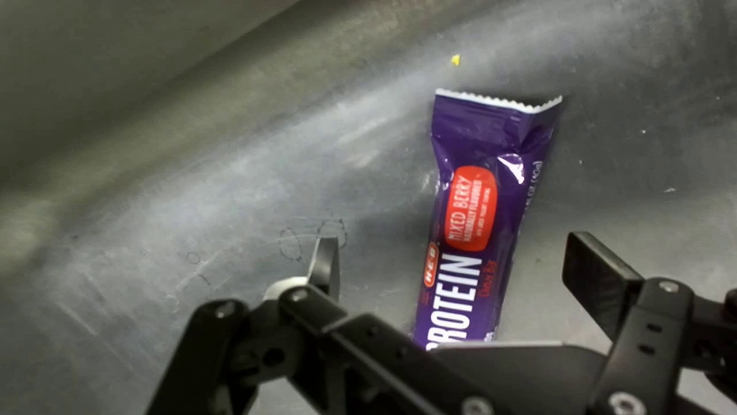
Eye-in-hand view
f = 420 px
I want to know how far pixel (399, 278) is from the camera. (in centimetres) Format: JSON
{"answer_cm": 20.4}

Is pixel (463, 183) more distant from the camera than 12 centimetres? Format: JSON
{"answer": true}

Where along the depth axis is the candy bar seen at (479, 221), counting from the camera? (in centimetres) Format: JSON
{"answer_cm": 17.4}

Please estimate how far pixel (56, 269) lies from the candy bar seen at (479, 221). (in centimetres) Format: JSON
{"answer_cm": 21.4}

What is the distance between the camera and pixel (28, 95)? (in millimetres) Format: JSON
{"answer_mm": 172}

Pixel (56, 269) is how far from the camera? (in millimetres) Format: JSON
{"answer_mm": 219}

